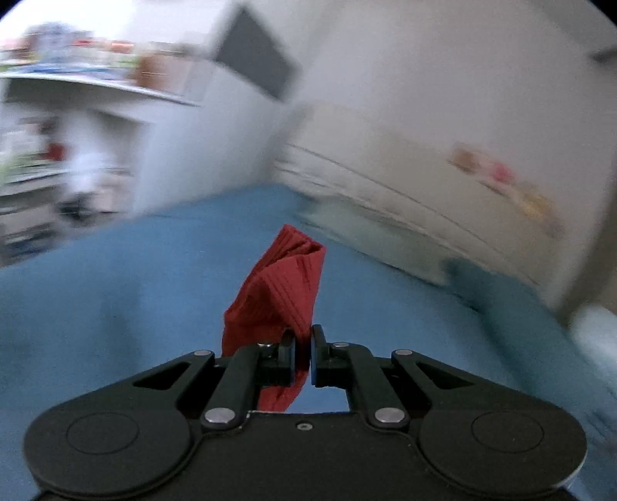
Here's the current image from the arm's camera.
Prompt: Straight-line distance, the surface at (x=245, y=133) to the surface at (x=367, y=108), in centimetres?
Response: 75.7 centimetres

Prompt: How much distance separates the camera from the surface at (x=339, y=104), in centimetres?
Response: 154.3 centimetres

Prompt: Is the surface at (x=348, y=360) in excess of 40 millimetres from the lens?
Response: yes

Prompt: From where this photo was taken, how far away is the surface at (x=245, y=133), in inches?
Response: 51.6 inches

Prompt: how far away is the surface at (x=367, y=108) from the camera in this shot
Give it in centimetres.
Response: 152.1 centimetres

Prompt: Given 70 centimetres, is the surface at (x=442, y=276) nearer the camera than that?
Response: no

